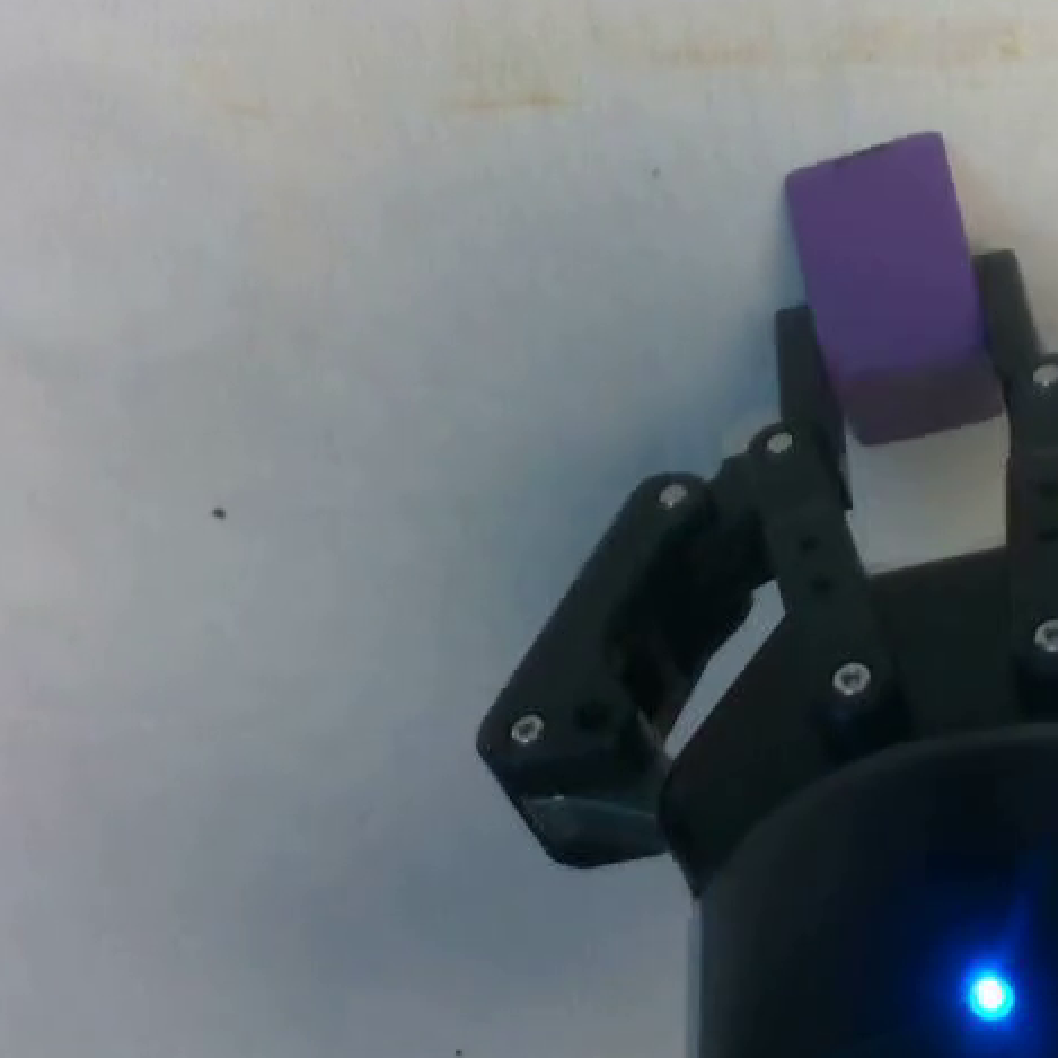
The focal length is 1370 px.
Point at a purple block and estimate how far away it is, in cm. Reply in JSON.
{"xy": [889, 278], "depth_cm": 23.2}
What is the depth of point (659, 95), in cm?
23.9
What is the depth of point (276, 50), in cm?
24.1
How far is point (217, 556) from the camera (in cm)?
30.3
